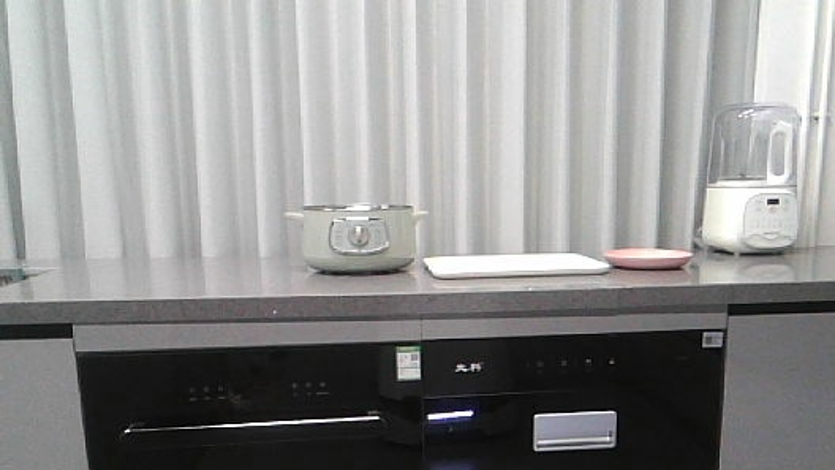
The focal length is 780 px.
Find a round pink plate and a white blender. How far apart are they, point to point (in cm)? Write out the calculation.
Round pink plate: pixel (627, 257), depth ~ 173.5 cm
White blender: pixel (750, 209), depth ~ 188.5 cm
Difference across the image ~ 34.7 cm
Depth difference = 188.5 - 173.5 = 15.0 cm
Distance = sqrt(difference across the image**2 + depth difference**2) = sqrt(34.7**2 + 15.0**2) = 37.8 cm
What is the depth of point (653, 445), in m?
1.544
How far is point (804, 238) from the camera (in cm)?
213.0
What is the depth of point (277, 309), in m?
1.372
